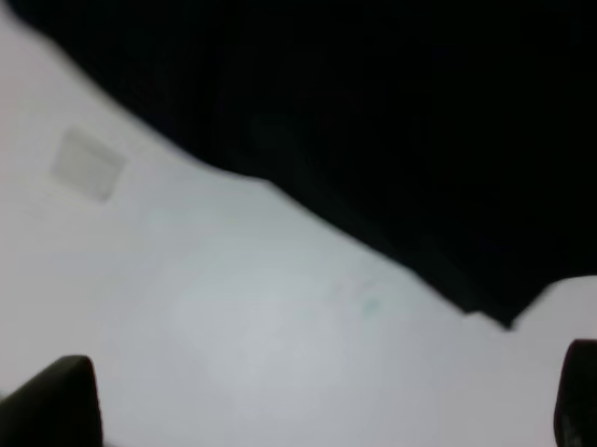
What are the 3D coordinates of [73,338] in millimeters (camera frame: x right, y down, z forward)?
(-100, 51, 291)

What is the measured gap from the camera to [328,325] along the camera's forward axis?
0.876ft

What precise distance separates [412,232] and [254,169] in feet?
0.213

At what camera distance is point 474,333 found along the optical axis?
0.256 m

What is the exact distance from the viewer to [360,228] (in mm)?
250

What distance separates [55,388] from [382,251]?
16.5 centimetres

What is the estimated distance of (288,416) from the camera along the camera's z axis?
0.276 meters

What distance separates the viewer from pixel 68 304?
28.6 cm

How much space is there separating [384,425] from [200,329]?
0.284ft

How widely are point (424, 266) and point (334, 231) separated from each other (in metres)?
0.038

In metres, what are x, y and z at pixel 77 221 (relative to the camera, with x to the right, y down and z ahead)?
(-0.093, -0.001, 0.276)

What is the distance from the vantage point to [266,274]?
26.8cm

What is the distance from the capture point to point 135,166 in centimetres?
26.7

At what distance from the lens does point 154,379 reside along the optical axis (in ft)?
0.938

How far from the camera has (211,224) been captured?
267 mm

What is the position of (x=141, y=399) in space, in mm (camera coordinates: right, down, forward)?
(-70, 78, 290)

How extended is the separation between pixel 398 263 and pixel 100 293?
0.128 metres

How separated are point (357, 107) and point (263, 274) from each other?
0.079 meters
